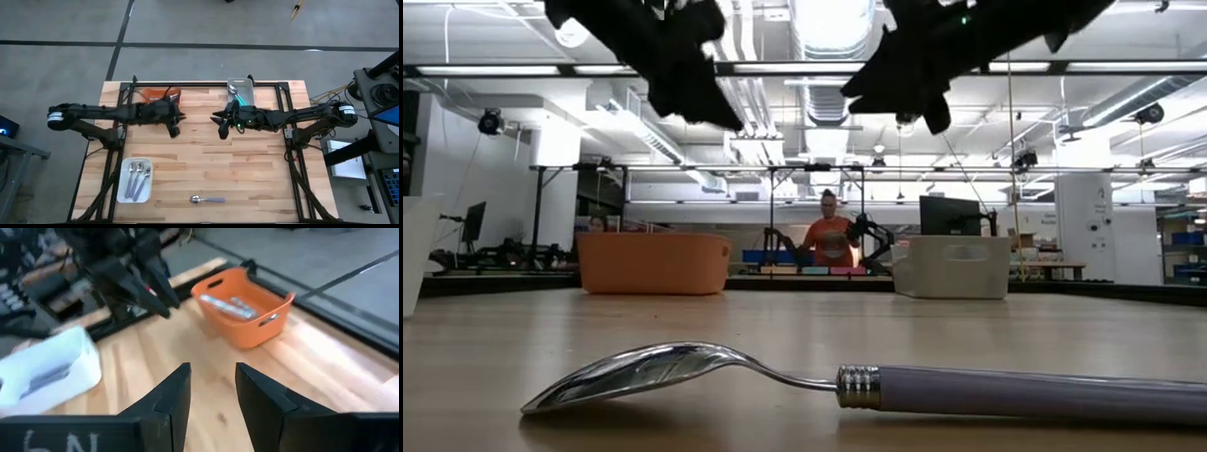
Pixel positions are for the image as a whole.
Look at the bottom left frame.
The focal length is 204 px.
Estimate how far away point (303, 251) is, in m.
2.470
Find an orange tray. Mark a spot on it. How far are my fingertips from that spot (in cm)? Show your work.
Where the fingertips would meet: pixel (217, 372), depth ≈ 10.9 cm
Orange tray: pixel (273, 312), depth ≈ 35.0 cm
Ahead = object depth − fingertip depth = 35.0 − 10.9 = 24.1 cm
Right of the fingertips ≈ 12.1 cm
Down from the fingertips ≈ -6.3 cm
Straight-line distance = √(ahead² + right² + down²) = √(24.1² + 12.1² + (-6.3)²) = 27.7 cm
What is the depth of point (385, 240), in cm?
219.7
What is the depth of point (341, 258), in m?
2.141
